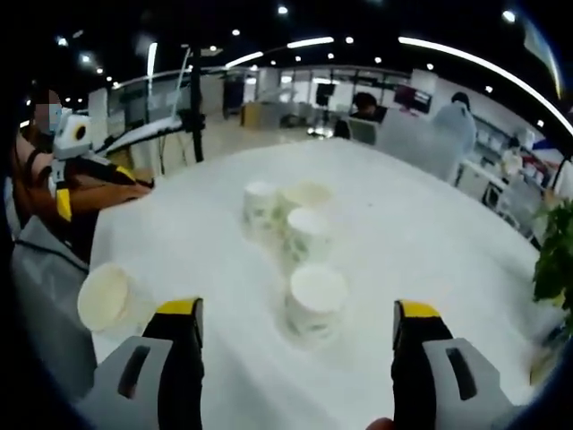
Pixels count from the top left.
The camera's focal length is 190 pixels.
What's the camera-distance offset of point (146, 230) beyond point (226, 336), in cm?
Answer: 11.9
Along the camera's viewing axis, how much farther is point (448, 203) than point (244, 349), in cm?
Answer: 34.7
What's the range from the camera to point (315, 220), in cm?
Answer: 22.1
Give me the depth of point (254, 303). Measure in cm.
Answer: 21.3
